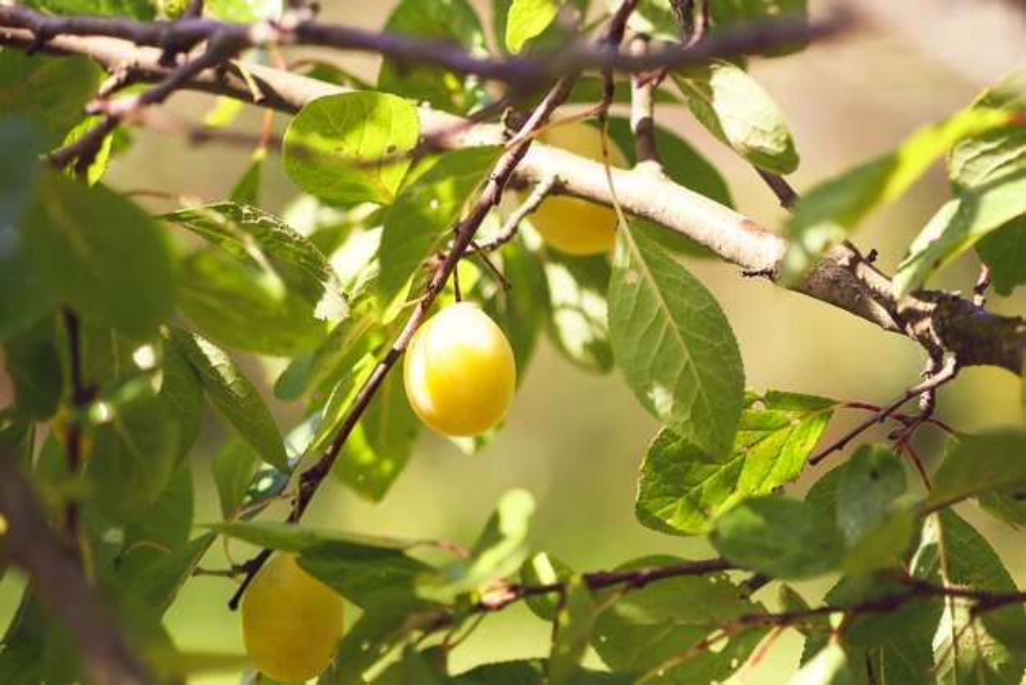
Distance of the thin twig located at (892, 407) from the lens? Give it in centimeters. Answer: Roughly 40.4 cm.
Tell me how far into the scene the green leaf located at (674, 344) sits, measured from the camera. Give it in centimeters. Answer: Looks like 40.9 cm.
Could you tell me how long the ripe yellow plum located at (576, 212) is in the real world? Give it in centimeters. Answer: 3.6 cm or so.
